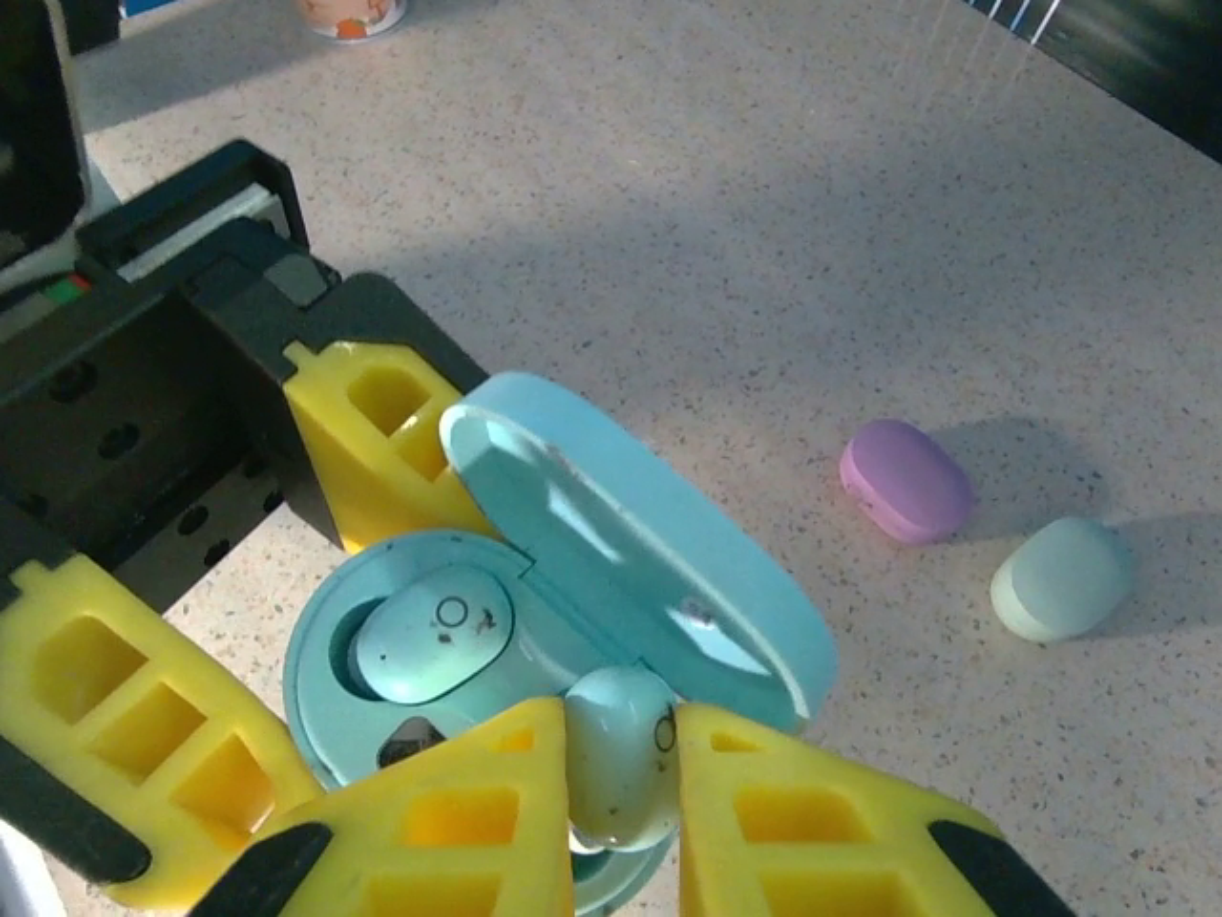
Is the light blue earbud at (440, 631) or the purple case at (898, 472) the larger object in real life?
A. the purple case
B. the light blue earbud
A

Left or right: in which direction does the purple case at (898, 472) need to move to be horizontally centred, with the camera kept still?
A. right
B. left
B

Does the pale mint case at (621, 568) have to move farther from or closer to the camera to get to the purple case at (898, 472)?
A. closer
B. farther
B

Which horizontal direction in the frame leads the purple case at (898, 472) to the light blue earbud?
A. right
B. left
B

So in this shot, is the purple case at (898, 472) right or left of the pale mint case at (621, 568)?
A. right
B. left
A

